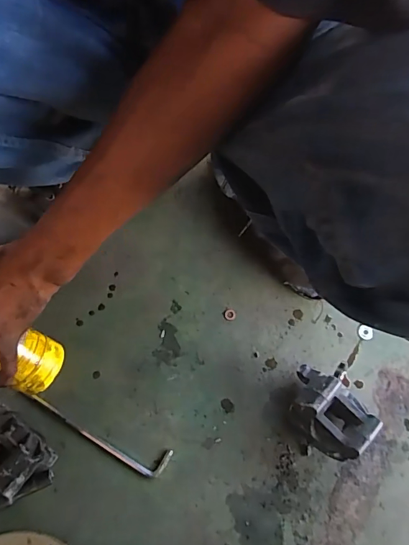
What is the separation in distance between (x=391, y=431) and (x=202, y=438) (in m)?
0.223

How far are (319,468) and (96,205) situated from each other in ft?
1.254

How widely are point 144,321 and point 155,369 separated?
6.2cm

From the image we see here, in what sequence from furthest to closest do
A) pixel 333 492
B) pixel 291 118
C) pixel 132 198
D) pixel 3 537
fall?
pixel 333 492 > pixel 3 537 > pixel 132 198 > pixel 291 118

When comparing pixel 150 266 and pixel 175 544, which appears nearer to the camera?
pixel 175 544

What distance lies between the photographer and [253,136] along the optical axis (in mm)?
268

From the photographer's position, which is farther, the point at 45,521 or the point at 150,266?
the point at 150,266

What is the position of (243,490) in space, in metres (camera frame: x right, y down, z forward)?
(0.043, 0.244, 0.463)

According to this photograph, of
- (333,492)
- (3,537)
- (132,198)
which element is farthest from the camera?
(333,492)

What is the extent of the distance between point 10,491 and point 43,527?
0.073m

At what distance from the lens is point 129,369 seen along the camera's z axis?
1.628 ft

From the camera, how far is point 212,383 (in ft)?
1.632

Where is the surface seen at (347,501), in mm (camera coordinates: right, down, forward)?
(159, 257, 469)

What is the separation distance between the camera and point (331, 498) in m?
0.468

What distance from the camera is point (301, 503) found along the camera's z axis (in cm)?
46.3

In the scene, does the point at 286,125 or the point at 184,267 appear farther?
the point at 184,267

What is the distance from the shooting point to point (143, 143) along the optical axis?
0.957 feet

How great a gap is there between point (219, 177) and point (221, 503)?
0.368 meters

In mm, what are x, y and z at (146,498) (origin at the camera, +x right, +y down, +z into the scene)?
(-64, 248, 451)

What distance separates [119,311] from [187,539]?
0.871 ft

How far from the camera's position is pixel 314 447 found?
1.578ft

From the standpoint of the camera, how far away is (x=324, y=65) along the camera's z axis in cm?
22.9

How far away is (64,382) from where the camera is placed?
1.586ft
